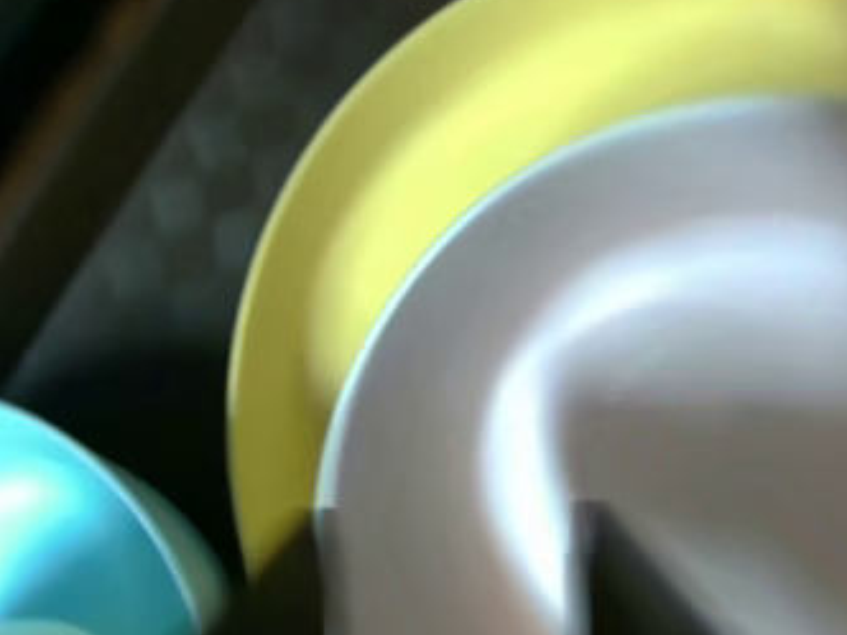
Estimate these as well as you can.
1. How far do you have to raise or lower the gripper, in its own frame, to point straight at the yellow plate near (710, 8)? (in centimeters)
up: 5.1
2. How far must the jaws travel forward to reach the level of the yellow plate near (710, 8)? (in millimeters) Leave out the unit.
98
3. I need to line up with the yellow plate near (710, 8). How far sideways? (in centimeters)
right: 5.3
